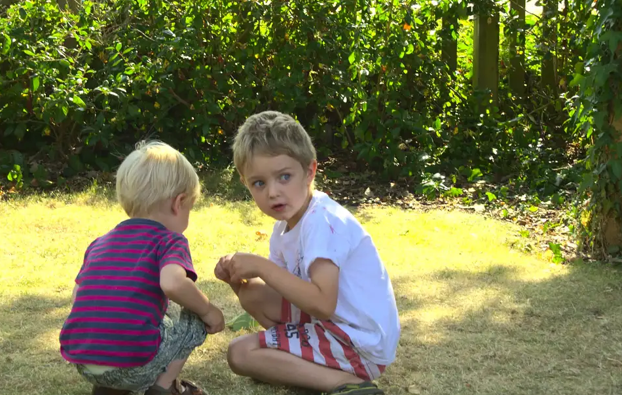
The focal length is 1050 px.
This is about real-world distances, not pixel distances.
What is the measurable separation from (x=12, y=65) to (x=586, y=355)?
148 inches

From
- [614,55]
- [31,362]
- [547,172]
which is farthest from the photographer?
[547,172]

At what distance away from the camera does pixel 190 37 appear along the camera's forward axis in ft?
20.0

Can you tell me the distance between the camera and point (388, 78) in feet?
20.3

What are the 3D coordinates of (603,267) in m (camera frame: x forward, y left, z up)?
(4.78, -1.33, -0.32)

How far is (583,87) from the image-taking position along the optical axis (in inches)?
185

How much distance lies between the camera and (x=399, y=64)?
6.11m

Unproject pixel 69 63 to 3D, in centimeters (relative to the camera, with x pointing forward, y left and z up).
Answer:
(611, 141, 78)

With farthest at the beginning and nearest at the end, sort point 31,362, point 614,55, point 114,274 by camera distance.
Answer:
1. point 614,55
2. point 31,362
3. point 114,274

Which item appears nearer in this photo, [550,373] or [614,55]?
[550,373]

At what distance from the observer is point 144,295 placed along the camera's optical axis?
10.5 ft

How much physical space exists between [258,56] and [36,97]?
132 centimetres

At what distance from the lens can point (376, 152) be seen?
20.1 ft

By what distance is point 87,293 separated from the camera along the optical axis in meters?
3.23

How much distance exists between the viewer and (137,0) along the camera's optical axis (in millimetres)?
6208

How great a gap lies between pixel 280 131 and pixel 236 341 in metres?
0.77

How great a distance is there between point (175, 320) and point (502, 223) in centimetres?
262

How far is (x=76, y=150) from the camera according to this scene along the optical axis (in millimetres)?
6346

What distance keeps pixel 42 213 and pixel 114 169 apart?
76cm

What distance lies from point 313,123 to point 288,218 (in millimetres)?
3103

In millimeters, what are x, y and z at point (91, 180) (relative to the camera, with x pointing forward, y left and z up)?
(6209, 1291, 99)

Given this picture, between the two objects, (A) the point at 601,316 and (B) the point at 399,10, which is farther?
(B) the point at 399,10

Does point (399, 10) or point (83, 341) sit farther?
point (399, 10)
